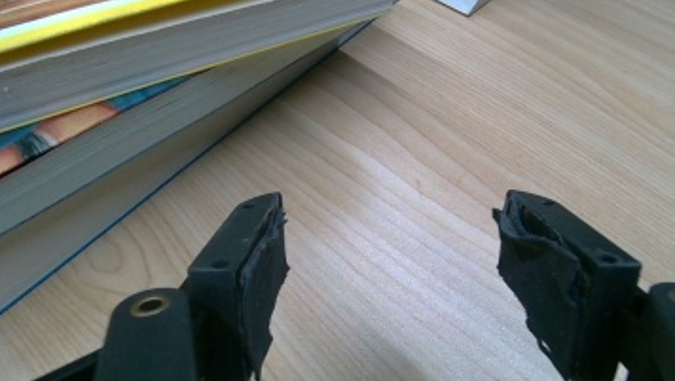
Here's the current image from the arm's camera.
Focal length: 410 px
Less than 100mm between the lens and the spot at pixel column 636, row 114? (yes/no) No.
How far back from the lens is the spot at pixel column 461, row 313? 14.1cm.
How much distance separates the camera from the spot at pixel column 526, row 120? 19.9cm.
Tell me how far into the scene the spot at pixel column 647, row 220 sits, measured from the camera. 16.7cm.
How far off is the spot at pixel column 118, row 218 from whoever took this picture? 15.4cm.
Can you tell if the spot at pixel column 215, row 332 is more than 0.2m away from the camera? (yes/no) No.
